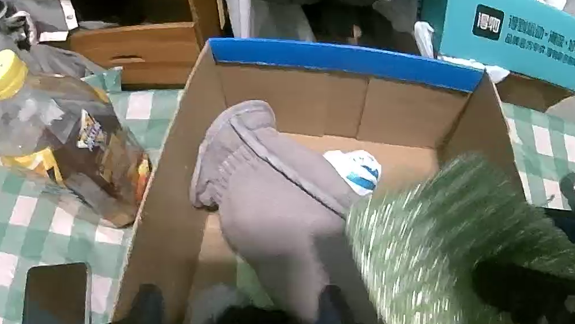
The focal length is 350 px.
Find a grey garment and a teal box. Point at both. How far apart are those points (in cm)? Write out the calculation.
Grey garment: pixel (283, 203), depth ≈ 23.4 cm
Teal box: pixel (484, 21), depth ≈ 38.3 cm
Difference in the image plane ≈ 43.5 cm
Depth difference = 38.3 - 23.4 = 14.9 cm
Total distance = √(difference in the image plane² + depth difference²) = √(43.5² + 14.9²) = 46.0 cm
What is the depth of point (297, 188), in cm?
23.5
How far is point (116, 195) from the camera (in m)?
0.269
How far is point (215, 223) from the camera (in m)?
0.310
